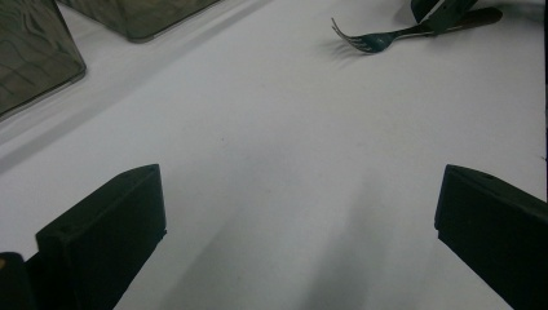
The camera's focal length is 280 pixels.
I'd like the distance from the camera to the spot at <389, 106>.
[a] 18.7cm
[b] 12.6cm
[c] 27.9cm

[a]

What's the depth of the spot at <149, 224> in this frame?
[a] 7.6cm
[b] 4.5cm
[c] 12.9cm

[a]

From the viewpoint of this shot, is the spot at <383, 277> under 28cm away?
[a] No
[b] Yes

[b]

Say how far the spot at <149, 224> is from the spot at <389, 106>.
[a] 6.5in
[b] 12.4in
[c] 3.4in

[a]

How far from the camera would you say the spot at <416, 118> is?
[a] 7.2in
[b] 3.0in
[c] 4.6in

[a]

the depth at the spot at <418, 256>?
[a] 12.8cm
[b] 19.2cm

[a]

